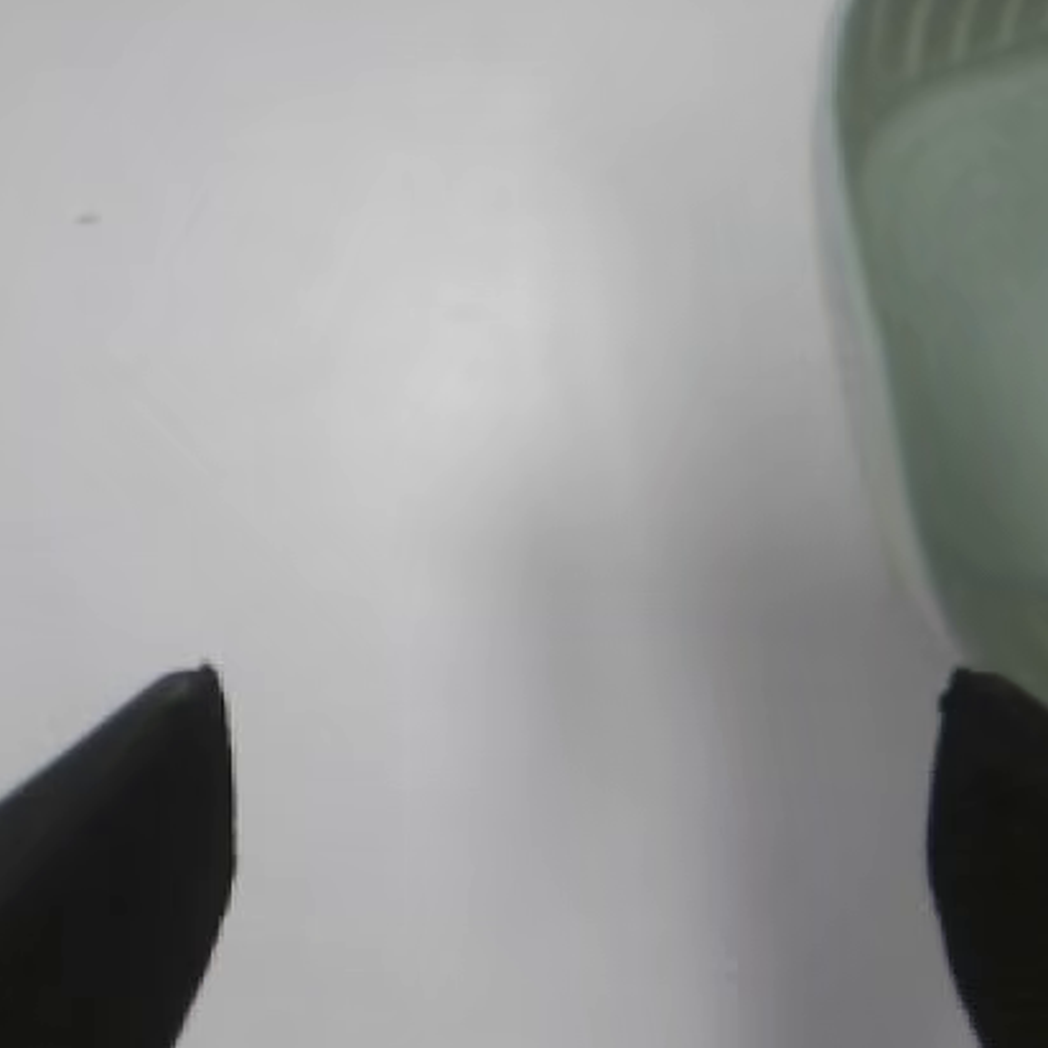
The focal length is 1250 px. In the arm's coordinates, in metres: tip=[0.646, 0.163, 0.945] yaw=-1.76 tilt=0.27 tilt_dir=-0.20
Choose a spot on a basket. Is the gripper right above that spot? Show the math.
Basket: pixel (932, 443)
Going straight down, the gripper lands at: (560, 488)
Error right in the picture: about 0.083 m
Error up in the picture: about 0.012 m
Picture right, in the arm's axes = (cos(yaw), sin(yaw)) = (cos(-1.76), sin(-1.76)) = (-0.188, -0.982)
Picture up, in the arm's axes = (-sin(yaw), cos(yaw)) = (0.982, -0.188)
Move = error right * picture right + error up * picture up = 0.083 * (-0.188, -0.982) + 0.012 * (0.982, -0.188) = (-0.004, -0.084) m
Target = tip + move = (0.646, 0.163) + (-0.004, -0.084) = (0.642, 0.079) m
Length of the move = sqrt((-0.004)^2 + (-0.084)^2) = 0.084 m
Lined up (within 0.02 m)? 0.084 >= 0.02, so no
